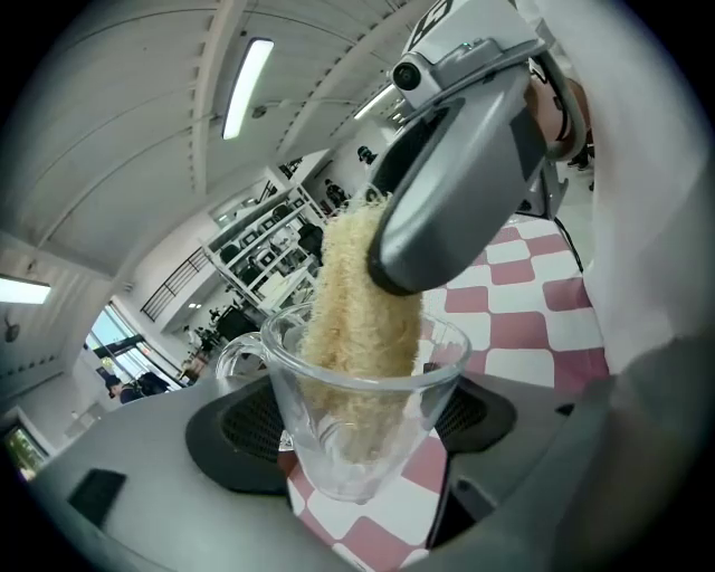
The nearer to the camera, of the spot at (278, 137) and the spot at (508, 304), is the spot at (508, 304).
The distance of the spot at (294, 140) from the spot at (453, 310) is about 4.055 m.
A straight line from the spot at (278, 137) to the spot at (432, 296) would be 4.015 m long.
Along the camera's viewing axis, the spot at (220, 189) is 2.239 m out.
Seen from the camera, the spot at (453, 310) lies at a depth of 0.300 m.
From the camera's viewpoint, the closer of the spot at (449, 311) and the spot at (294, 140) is the spot at (449, 311).
